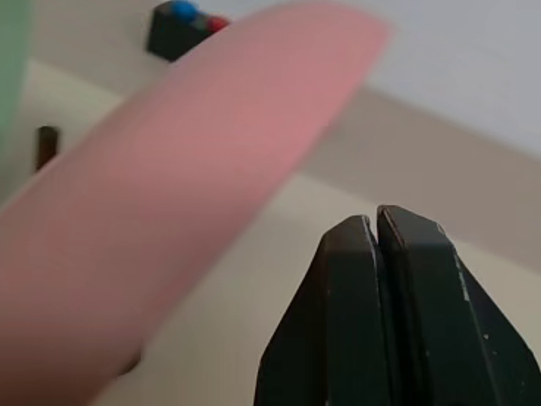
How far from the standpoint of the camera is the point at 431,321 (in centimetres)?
6.5

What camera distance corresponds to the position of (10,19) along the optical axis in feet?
0.776

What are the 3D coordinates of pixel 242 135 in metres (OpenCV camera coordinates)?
(-0.004, -0.011, 0.096)

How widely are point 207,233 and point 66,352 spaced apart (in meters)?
0.025

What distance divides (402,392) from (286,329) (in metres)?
0.016

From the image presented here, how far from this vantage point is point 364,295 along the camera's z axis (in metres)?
0.070

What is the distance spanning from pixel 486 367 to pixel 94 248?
0.180 feet

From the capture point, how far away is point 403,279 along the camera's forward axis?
0.071 m

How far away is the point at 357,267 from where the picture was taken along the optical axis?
7.5 centimetres

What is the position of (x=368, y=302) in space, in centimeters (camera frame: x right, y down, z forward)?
(1.2, 1.2, 6.9)

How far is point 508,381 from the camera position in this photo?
0.202ft

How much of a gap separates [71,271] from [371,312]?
0.141 ft

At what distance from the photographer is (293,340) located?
0.069m

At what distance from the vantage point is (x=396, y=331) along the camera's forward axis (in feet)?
0.226

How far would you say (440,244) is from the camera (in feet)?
0.251

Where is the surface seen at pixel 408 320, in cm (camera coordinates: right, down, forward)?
(1.6, 1.4, 6.6)
